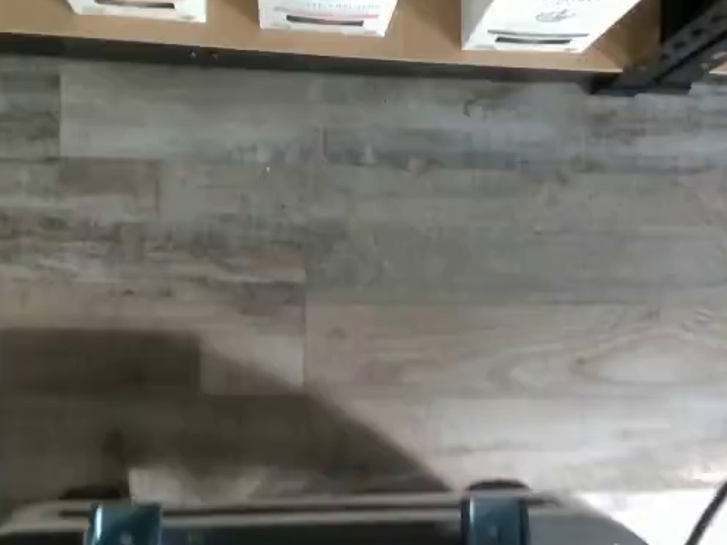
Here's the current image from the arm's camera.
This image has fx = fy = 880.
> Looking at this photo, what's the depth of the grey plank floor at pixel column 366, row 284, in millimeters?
922 mm
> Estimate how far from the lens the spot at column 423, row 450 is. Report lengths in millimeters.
919 mm
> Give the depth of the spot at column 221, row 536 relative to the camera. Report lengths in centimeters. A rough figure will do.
55 cm
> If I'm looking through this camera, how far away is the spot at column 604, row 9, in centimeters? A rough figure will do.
75 cm
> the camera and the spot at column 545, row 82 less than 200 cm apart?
Yes
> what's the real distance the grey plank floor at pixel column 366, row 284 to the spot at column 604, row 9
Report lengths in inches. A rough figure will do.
14 in
